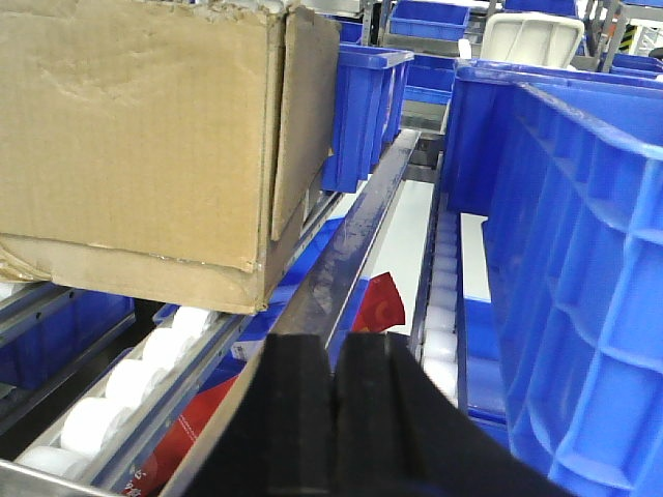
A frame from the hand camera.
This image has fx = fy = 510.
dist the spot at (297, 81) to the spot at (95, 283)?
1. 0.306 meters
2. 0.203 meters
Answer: 2. 0.203 meters
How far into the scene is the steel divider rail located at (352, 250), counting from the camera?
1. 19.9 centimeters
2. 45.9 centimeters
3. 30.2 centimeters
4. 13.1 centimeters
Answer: 2. 45.9 centimeters
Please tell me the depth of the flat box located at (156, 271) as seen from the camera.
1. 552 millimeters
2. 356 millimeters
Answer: 2. 356 millimeters
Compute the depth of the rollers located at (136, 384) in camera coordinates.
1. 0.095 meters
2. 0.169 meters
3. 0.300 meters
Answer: 3. 0.300 meters
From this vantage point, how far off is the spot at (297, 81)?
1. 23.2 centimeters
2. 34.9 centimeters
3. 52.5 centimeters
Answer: 2. 34.9 centimeters
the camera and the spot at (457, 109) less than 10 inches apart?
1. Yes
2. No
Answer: 2. No
